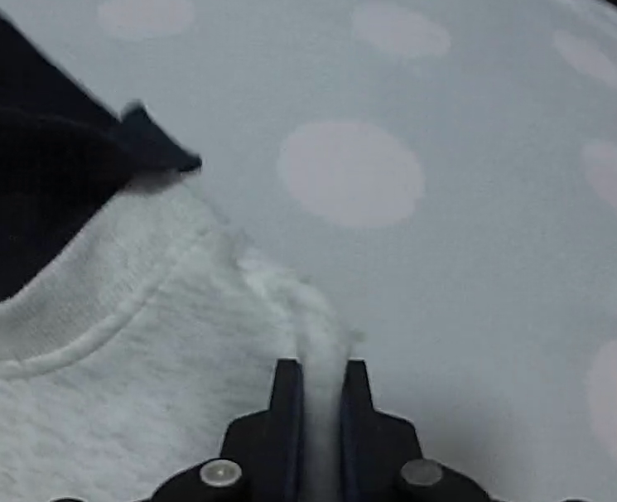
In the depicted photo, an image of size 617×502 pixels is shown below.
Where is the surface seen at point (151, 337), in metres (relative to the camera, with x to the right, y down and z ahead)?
(-0.049, 0.027, 0.152)

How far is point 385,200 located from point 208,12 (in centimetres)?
19.0

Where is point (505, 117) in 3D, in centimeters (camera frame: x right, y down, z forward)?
(12.4, -8.4, 29.5)

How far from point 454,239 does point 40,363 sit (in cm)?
18.2

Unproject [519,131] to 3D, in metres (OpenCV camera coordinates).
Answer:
(0.130, -0.074, 0.289)

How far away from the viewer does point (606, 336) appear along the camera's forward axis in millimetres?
213

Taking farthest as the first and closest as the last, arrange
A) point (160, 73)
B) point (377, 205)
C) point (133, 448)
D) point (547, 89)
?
point (547, 89)
point (160, 73)
point (377, 205)
point (133, 448)

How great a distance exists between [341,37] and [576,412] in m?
0.264

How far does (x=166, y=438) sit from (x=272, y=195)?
12.7 centimetres

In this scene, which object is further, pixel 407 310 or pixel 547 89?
pixel 547 89

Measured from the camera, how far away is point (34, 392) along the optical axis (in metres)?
0.139

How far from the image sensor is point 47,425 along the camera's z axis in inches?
5.31

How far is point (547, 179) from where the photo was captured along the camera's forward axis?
0.268m

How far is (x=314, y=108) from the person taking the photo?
27.0 cm

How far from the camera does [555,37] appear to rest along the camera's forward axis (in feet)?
1.242

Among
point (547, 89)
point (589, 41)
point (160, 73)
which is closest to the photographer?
point (160, 73)

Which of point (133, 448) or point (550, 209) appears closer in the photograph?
point (133, 448)

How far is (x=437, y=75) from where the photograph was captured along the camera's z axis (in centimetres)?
30.8

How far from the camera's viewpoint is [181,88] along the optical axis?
26.7cm

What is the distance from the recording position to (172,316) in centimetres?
15.6

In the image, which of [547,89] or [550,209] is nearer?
[550,209]

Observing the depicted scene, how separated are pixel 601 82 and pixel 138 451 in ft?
1.343

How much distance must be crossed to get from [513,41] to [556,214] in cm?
18.3
